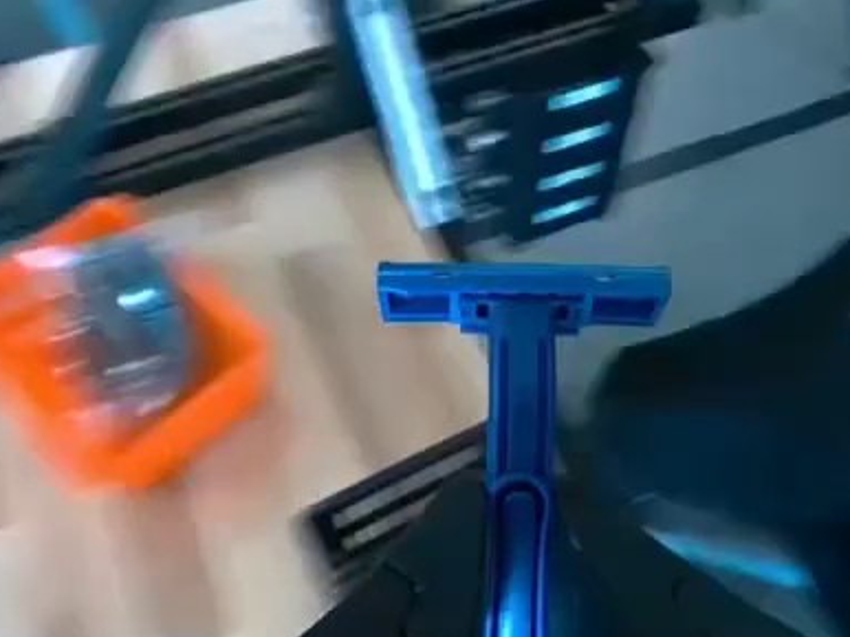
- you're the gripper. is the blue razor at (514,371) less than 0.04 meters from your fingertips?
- yes
